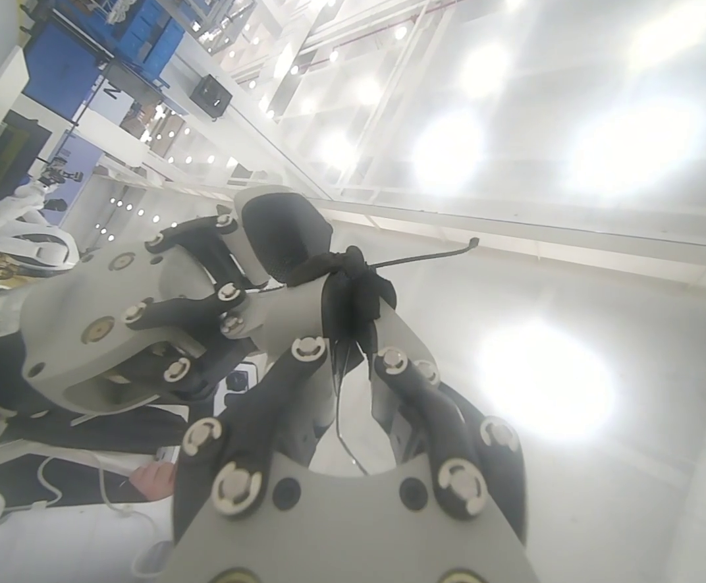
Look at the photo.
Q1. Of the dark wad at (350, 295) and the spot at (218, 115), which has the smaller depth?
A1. dark wad at (350, 295)

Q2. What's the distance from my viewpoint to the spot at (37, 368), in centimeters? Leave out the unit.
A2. 11.7

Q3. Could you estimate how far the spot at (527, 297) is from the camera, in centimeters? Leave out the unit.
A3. 403.1

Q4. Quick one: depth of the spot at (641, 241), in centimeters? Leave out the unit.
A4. 316.0

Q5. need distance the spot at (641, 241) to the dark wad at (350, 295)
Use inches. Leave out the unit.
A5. 173.8

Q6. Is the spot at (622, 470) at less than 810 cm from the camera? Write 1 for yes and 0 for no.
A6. 1

